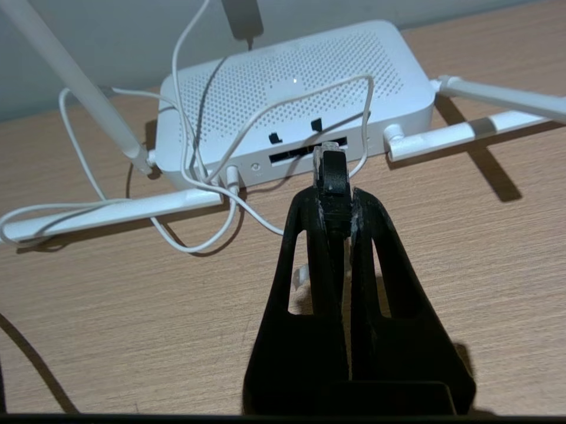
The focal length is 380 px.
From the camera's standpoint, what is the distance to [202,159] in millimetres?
264

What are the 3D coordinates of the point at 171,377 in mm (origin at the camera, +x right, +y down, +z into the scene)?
(-62, 92, 214)

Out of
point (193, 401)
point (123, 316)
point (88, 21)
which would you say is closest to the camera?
point (193, 401)

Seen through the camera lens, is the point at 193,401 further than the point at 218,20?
No

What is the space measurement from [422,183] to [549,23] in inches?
8.47

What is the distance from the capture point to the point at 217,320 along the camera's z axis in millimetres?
229

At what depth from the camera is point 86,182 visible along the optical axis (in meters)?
0.33

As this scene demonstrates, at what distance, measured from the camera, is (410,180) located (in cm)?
25.8

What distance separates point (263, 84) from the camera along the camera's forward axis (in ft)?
0.98

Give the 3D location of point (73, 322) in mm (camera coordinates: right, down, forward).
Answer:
(-133, 71, 249)

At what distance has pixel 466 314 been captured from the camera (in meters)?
0.20

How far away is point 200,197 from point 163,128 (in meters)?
0.07

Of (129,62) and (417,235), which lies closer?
(417,235)

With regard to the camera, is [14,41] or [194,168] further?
[14,41]

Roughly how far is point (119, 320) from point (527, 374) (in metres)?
0.23

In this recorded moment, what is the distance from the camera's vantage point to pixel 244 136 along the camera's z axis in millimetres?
267

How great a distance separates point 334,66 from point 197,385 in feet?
0.78

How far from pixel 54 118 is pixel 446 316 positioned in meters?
0.39

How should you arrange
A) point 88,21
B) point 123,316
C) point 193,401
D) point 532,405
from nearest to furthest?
1. point 532,405
2. point 193,401
3. point 123,316
4. point 88,21

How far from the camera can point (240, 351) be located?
8.46 inches

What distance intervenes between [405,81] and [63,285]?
0.905 ft

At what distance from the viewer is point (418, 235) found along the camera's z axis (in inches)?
9.13

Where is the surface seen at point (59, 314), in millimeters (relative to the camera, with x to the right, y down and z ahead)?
(-146, 67, 255)
